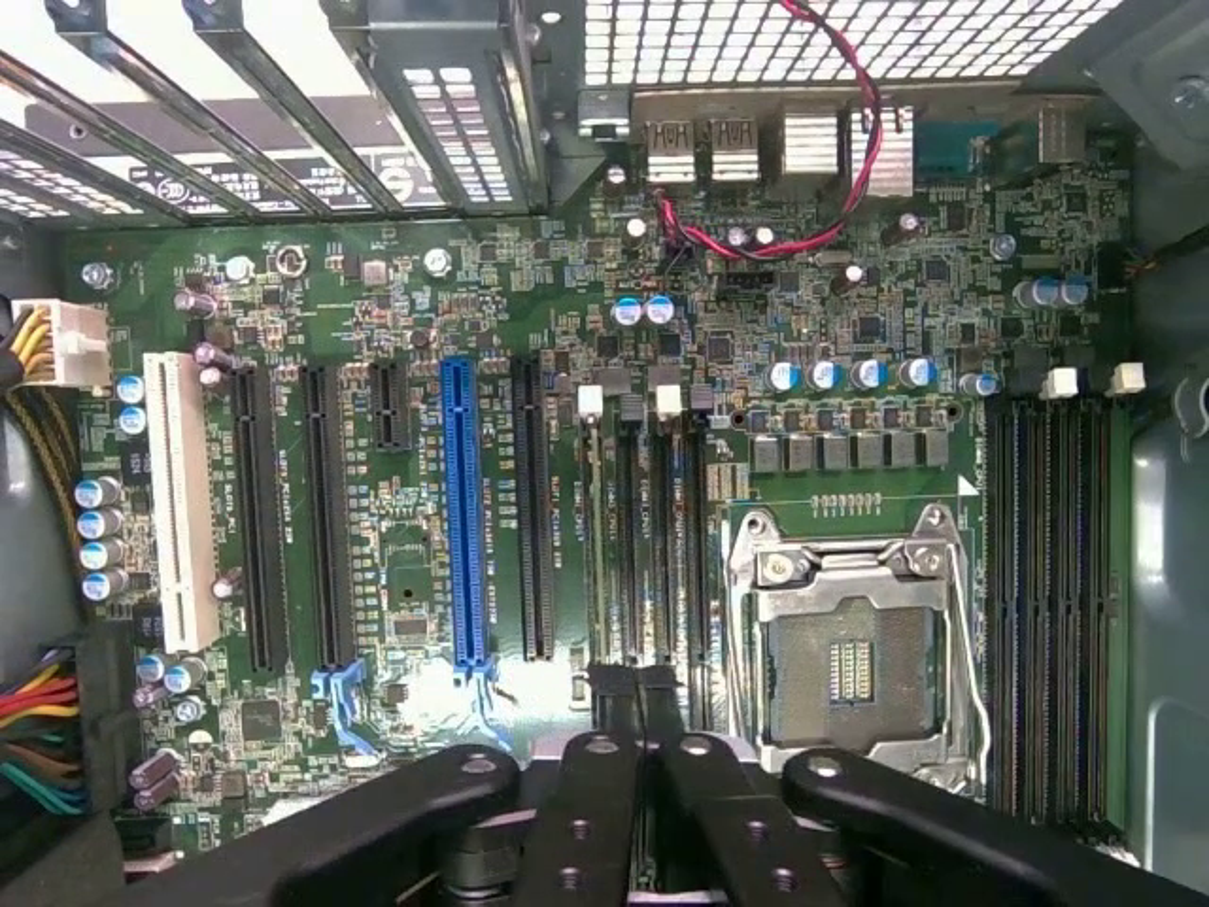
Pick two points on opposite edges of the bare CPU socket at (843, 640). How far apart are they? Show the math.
Actual size: about 6.8 cm
Endpoints: (755, 642), (969, 638)
Size in pixels = sqrt((969 - 755)^2 + (642 - 638)^2) = 214 px
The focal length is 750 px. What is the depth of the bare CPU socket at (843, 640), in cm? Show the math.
Distance = focal length * actual size / size in pixels = 750 * 6.8 / 214 = 23.8 cm
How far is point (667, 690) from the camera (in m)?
0.140
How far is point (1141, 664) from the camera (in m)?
0.232
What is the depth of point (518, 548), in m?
0.227
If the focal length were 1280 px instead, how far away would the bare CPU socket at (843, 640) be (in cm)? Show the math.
Distance = focal length * actual size / size in pixels = 1280 * 6.8 / 214 = 40.7 cm
